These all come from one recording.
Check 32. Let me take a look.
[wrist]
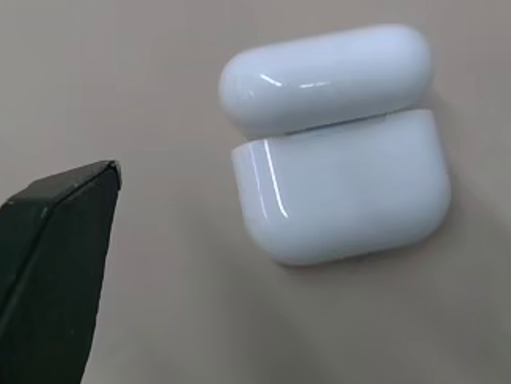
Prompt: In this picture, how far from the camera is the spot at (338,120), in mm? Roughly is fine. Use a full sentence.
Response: The picture puts the spot at (338,120) at a depth of 133mm.

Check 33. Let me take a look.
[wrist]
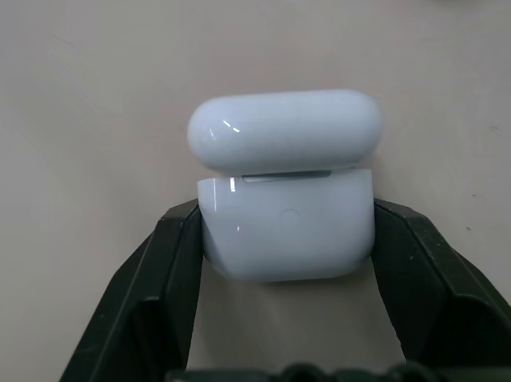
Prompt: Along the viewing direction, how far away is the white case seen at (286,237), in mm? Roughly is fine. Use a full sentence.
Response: The range from the camera to the white case seen at (286,237) is 80mm.

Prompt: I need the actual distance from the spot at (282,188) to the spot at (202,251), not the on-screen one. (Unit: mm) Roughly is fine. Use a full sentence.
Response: The spot at (282,188) and the spot at (202,251) sit about 29mm from each other.

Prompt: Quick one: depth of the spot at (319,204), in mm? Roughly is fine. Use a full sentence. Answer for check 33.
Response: Seen from the camera, the spot at (319,204) lies at a depth of 80mm.

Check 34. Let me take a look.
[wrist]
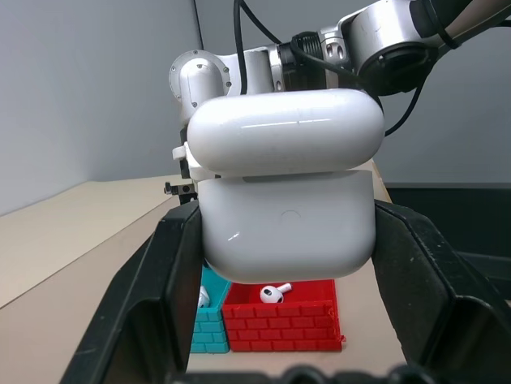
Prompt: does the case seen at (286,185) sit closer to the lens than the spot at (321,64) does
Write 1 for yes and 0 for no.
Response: 1

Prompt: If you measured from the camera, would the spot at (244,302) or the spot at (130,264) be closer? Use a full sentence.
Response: Measured from the camera, the closer of the spot at (244,302) and the spot at (130,264) is the spot at (130,264).

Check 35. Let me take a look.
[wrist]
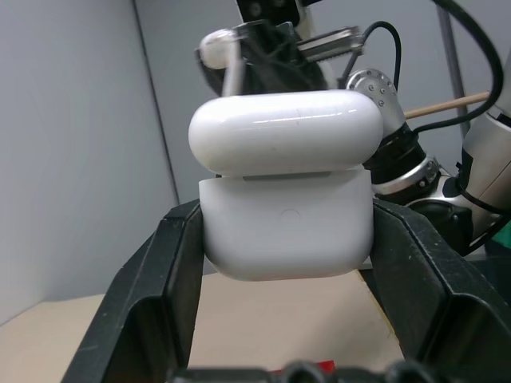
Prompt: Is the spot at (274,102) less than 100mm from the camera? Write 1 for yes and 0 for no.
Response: 1

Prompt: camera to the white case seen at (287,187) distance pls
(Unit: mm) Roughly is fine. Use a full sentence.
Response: The range from the camera to the white case seen at (287,187) is 88mm.

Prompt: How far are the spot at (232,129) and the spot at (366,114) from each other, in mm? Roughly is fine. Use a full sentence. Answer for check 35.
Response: The distance of the spot at (232,129) from the spot at (366,114) is about 33mm.

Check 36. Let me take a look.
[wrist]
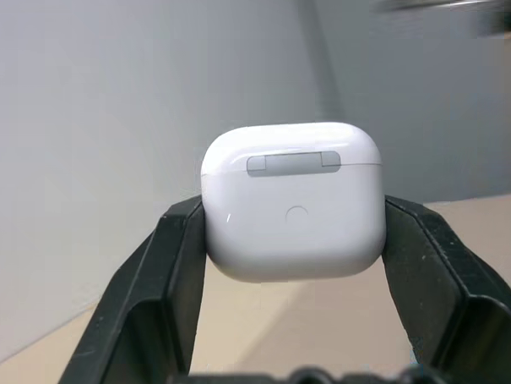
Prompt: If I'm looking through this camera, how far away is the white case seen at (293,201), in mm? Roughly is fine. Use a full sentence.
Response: The estimated depth of the white case seen at (293,201) from the camera is 85mm.

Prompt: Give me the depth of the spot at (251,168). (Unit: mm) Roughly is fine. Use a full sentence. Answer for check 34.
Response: As far as I can tell, the spot at (251,168) is 82mm from the camera.

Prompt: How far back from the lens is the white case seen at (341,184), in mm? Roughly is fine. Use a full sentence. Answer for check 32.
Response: The z-distance from the camera to the white case seen at (341,184) is 133mm.

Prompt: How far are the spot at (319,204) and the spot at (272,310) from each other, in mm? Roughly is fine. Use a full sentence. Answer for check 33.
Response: As the crow flies, the spot at (319,204) to the spot at (272,310) is 35mm.

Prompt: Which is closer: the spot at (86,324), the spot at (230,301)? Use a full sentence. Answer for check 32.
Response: Out of the spot at (86,324) and the spot at (230,301), closest to the camera is the spot at (86,324).

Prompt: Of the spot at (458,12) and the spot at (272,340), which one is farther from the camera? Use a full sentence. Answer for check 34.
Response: Of the spot at (272,340) and the spot at (458,12), the more distant from the viewpoint is the spot at (458,12).

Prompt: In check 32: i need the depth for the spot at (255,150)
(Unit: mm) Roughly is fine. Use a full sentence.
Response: Measured from the camera, the spot at (255,150) is 135mm away.

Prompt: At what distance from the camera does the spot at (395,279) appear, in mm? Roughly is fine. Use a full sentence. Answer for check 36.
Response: From the lens, the spot at (395,279) is about 85mm away.

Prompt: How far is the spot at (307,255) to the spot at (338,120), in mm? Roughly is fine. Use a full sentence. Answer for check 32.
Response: Measured in 3D, the distance from the spot at (307,255) to the spot at (338,120) is 30mm.

